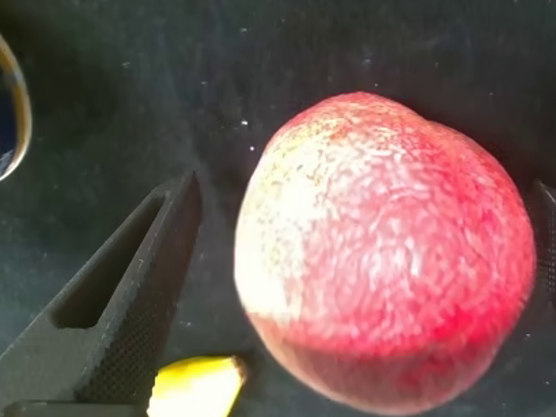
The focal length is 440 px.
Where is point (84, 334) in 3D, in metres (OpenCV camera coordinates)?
(-0.034, 0.023, 0.083)

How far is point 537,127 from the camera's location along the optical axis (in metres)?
0.11

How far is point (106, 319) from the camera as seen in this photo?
86 millimetres

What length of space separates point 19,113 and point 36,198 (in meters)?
0.03

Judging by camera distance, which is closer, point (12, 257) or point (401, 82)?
point (401, 82)

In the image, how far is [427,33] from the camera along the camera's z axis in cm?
10.7

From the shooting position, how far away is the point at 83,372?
0.08 metres

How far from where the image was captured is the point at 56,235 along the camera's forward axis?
6.00 inches

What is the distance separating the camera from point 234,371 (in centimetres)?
15.4

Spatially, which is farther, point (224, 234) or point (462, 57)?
point (224, 234)

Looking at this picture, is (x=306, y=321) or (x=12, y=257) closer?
(x=306, y=321)

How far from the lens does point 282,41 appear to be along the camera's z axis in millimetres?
114

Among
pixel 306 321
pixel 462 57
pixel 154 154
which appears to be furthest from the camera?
pixel 154 154

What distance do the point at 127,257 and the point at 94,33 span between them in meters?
0.06

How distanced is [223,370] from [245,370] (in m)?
0.01

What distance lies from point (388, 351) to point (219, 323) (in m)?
0.09

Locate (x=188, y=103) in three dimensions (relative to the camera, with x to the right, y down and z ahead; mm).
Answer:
(-24, -29, 126)

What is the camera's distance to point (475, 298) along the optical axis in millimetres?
74

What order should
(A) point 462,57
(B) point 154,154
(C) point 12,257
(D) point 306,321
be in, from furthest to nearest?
(C) point 12,257
(B) point 154,154
(A) point 462,57
(D) point 306,321

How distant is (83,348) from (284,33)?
0.277ft

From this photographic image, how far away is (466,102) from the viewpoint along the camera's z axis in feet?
0.37

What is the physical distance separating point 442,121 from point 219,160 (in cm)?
6.4

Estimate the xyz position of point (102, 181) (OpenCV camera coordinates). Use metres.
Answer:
(-0.053, -0.008, 0.141)
